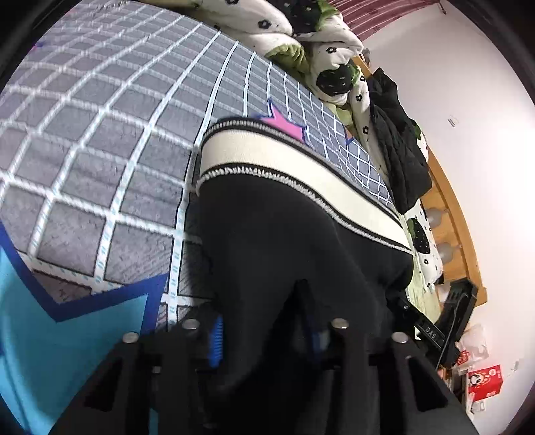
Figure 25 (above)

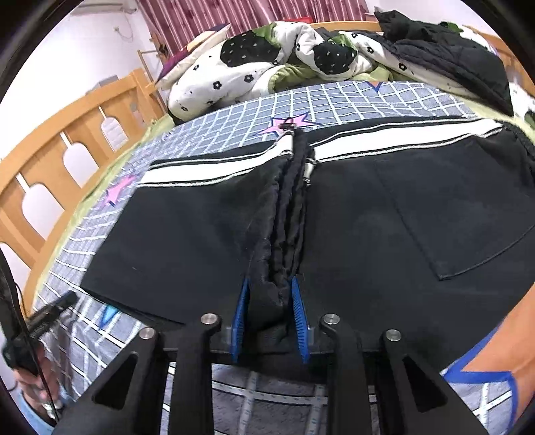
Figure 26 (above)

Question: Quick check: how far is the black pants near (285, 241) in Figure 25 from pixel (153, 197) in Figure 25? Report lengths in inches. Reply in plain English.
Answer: Just about 3.2 inches.

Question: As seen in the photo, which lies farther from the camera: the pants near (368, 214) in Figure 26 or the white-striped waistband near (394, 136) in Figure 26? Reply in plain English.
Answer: The white-striped waistband, I'd say.

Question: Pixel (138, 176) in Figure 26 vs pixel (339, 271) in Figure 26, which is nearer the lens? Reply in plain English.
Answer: Pixel (339, 271) in Figure 26, it seems.

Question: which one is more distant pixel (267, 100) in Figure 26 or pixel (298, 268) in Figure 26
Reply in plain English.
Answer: It would be pixel (267, 100) in Figure 26.

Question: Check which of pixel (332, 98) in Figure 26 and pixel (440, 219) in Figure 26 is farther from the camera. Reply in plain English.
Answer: Pixel (332, 98) in Figure 26 is further away.

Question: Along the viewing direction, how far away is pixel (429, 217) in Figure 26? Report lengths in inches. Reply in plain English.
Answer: 5.2 inches from the camera.

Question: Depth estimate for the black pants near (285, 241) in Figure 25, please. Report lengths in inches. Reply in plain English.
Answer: Estimated at 4.5 inches.

